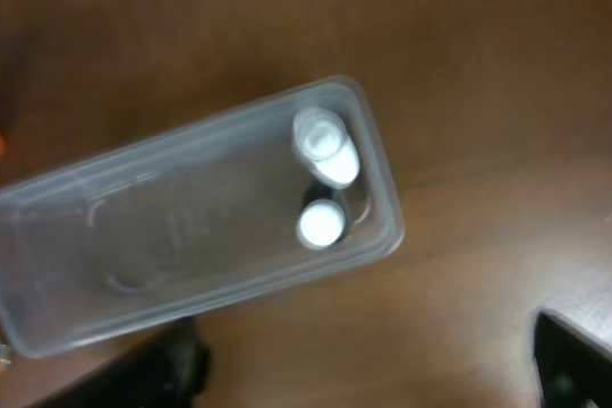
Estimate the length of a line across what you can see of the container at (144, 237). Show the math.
True size: about 18.3 cm
Edges: (161, 135), (212, 308)
Size in pixels = sqrt((212 - 161)^2 + (308 - 135)^2) = 180 px
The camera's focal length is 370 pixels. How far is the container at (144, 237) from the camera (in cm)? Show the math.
Distance from the camera = focal length * true size / size in pixels = 370 * 18.3 / 180 = 37.6 cm
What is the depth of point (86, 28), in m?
0.359
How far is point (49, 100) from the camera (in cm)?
36.7
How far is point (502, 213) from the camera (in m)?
0.362
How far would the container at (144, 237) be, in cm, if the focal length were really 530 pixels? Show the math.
Distance from the camera = focal length * true size / size in pixels = 530 * 18.3 / 180 = 53.9 cm
